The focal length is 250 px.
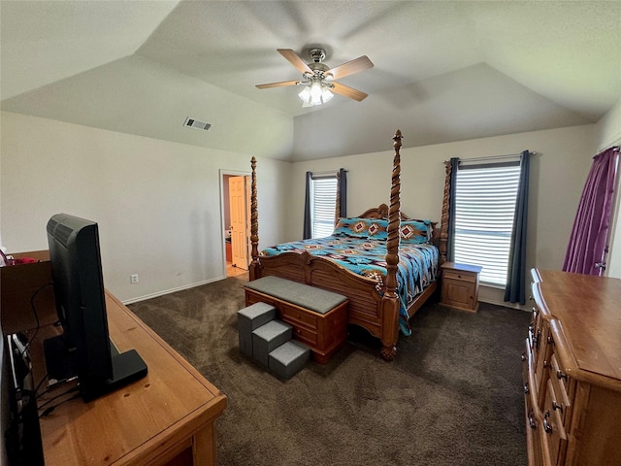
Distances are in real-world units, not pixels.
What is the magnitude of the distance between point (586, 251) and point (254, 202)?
3.58 meters

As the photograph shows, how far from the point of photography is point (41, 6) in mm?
1403

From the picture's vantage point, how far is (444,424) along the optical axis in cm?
169

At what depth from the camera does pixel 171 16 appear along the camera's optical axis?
1907 millimetres

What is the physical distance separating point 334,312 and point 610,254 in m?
2.37

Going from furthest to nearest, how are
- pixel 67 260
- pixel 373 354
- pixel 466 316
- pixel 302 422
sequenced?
1. pixel 466 316
2. pixel 373 354
3. pixel 302 422
4. pixel 67 260

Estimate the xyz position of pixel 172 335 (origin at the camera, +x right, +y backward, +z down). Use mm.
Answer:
(-1501, -2756, 1112)

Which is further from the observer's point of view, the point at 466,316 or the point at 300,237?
the point at 300,237

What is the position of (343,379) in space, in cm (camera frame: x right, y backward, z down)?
(27, -211, 121)

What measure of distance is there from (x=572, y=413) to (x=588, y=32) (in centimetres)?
218

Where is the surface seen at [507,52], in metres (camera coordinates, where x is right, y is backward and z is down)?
(1.72, -2.21, -1.57)

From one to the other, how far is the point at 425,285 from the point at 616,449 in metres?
2.63

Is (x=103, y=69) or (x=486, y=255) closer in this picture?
(x=103, y=69)

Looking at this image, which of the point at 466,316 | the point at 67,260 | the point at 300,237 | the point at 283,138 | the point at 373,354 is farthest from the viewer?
the point at 300,237

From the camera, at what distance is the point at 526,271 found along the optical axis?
3.42 meters

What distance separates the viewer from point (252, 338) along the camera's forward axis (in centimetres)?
231

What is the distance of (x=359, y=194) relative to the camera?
4840 millimetres

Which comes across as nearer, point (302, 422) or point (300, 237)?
point (302, 422)

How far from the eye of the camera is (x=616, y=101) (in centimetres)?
227

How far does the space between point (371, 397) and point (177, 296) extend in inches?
124

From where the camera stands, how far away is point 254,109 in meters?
3.89

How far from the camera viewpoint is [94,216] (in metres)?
3.26

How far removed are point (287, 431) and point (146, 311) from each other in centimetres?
265
